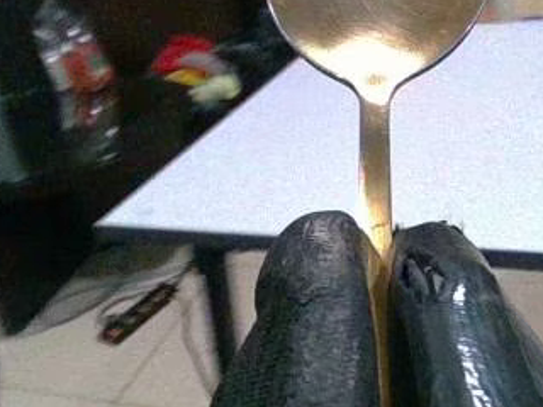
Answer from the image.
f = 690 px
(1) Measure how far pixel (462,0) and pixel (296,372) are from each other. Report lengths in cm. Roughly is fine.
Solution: 8 cm
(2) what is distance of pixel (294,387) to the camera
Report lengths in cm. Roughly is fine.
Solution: 6 cm
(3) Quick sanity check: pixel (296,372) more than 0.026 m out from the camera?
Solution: yes
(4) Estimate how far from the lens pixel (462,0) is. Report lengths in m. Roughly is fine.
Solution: 0.12 m
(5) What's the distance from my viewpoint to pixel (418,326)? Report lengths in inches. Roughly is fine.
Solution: 3 in
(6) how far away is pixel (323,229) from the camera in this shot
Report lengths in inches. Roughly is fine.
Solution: 3 in
